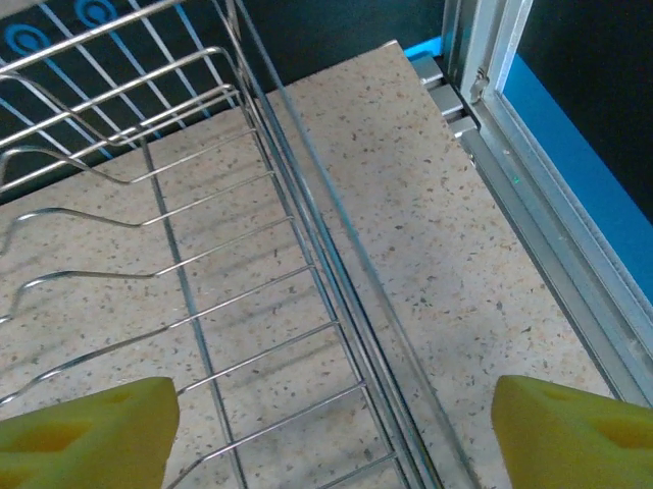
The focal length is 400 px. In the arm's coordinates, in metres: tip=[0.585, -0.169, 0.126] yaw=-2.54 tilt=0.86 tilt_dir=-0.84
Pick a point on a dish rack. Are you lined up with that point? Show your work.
Dish rack: at (382, 410)
Spot straight below the gripper: (366, 406)
Gap right in the image ~ 0.008 m
Gap up in the image ~ -0.002 m
Image right, in the arm's axes = (cos(yaw), sin(yaw)) = (cos(-2.54), sin(-2.54)) = (-0.824, -0.566)
Image up, in the arm's axes = (-sin(yaw), cos(yaw)) = (0.566, -0.824)
Move = gap right * image right + gap up * image up = 0.008 * (-0.824, -0.566) + (-0.002) * (0.566, -0.824) = (-0.008, -0.003) m
Goal = tip + move = (0.585, -0.169) + (-0.008, -0.003) = (0.577, -0.172) m
Length of the move = sqrt((-0.008)**2 + (-0.003)**2) = 0.009 m
Lined up (within 0.02 m)? 0.009 < 0.02, so yes
